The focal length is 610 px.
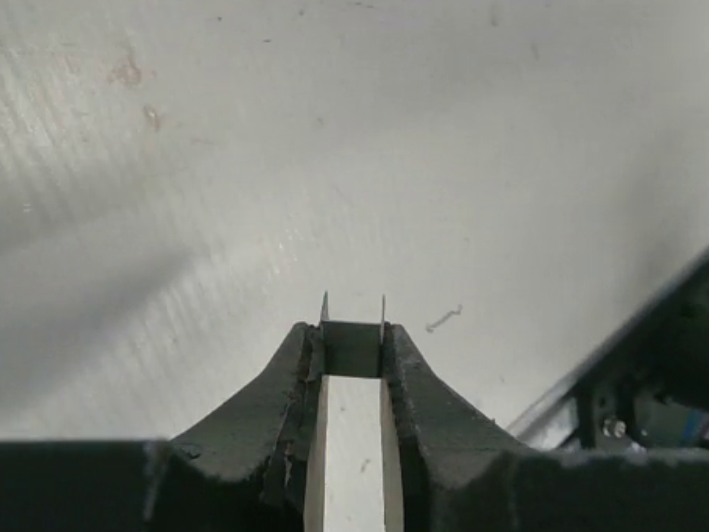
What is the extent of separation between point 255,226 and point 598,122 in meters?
0.196

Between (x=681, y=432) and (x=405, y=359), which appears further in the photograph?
(x=681, y=432)

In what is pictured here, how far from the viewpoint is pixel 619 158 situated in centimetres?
31.8

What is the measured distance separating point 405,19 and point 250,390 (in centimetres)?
15.8

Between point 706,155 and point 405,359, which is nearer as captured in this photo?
point 405,359

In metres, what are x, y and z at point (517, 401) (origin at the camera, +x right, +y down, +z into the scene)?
(0.080, 0.067, 0.301)

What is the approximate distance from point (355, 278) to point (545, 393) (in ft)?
0.498

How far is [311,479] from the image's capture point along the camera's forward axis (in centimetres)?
8.9

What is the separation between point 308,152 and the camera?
0.645 feet

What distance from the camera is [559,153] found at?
28.4 cm

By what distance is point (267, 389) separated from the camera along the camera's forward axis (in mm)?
99

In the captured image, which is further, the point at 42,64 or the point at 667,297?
the point at 667,297

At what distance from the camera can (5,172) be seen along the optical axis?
0.143m

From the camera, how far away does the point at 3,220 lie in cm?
14.5

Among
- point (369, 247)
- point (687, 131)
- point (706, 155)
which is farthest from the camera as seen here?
point (706, 155)

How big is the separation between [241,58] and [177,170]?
38 millimetres

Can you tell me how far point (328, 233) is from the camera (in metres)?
0.208

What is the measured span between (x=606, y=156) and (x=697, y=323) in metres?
0.137

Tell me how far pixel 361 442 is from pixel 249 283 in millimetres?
85

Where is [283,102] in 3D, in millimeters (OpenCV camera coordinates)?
(-22, -50, 187)

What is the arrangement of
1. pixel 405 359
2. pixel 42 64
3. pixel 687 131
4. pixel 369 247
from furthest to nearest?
pixel 687 131
pixel 369 247
pixel 42 64
pixel 405 359

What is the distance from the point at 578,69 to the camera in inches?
11.07

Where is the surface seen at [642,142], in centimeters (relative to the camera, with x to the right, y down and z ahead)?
(15.7, -6.7, 33.2)
